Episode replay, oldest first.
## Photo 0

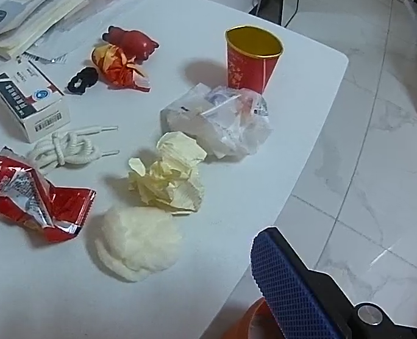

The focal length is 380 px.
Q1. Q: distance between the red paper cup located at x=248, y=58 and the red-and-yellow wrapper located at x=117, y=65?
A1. Approx. 17.4 centimeters

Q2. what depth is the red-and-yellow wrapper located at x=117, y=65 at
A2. Approx. 47.4 centimeters

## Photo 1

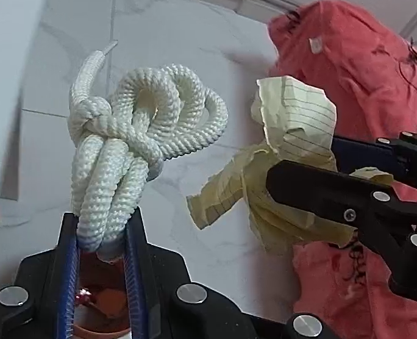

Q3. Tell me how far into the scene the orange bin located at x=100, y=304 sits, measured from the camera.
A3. Approx. 85.1 centimeters

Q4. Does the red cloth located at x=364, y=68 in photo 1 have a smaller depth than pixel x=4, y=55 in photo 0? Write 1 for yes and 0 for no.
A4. 0

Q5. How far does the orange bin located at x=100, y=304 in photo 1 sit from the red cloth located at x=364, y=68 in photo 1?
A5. Approx. 93.0 centimeters

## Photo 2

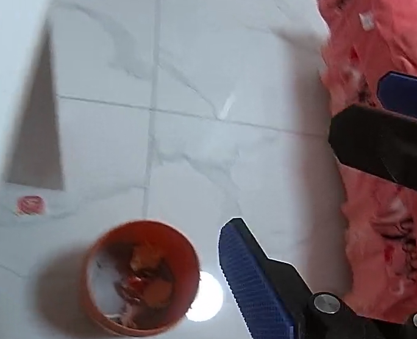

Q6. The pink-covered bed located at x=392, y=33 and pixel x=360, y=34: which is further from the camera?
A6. Pixel x=360, y=34

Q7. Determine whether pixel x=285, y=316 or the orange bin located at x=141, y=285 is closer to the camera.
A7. Pixel x=285, y=316

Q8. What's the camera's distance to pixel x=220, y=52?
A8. Approx. 130.8 centimeters

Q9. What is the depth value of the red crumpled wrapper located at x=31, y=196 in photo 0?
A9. Approx. 33.2 centimeters

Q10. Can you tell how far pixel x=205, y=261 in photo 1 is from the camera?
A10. Approx. 106.9 centimeters

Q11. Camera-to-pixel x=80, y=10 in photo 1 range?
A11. Approx. 131.4 centimeters

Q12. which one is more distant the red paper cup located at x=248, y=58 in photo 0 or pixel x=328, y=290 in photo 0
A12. The red paper cup located at x=248, y=58 in photo 0

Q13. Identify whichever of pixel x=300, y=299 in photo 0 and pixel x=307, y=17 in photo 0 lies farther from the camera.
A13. Pixel x=307, y=17 in photo 0

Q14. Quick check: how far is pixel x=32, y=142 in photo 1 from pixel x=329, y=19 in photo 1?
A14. Approx. 100.5 centimeters

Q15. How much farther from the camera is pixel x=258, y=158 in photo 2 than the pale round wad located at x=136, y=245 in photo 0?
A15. 83.0 centimeters

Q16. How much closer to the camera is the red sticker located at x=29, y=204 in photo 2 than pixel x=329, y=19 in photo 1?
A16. 22.5 centimeters

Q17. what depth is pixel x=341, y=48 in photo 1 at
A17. Approx. 105.5 centimeters

